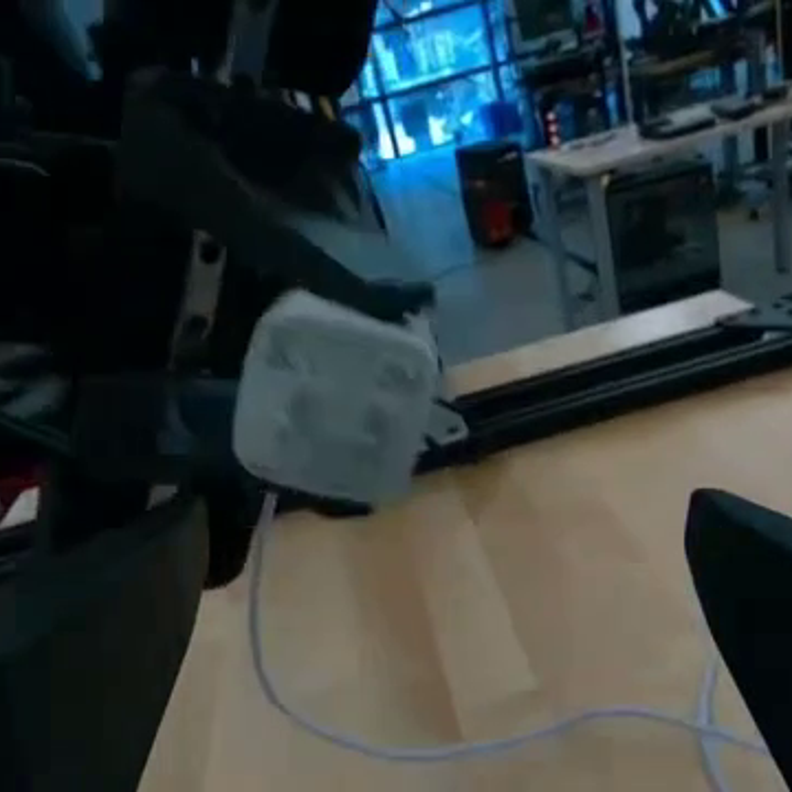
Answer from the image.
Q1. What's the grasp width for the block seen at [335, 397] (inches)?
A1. 1.3

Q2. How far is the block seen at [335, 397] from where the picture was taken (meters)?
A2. 0.123

